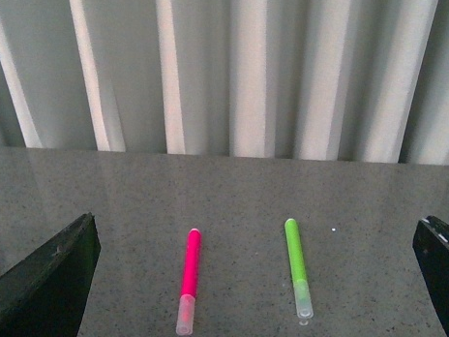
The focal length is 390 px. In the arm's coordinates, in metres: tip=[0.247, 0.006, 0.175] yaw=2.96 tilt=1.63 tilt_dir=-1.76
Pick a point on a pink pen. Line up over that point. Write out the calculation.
Pink pen: at (193, 254)
Where the gripper would land: below the picture
Error right in the picture ≈ -0.044 m
Error up in the picture ≈ 0.248 m
Picture right, in the arm's axes = (cos(yaw), sin(yaw)) = (cos(2.96), sin(2.96)) = (-0.984, 0.181)
Picture up, in the arm's axes = (-sin(yaw), cos(yaw)) = (-0.181, -0.984)
Move = error right × picture right + error up × picture up = -0.044 × (-0.984, 0.181) + 0.248 × (-0.181, -0.984) = (-0.002, -0.252) m
Target = tip + move = (0.247, 0.006) + (-0.002, -0.252) = (0.245, -0.246) m
Length of the move = √((-0.002)² + (-0.252)²) = 0.252 m
Lined up to begin with (within 0.02 m)? 0.252 ≥ 0.02, so no
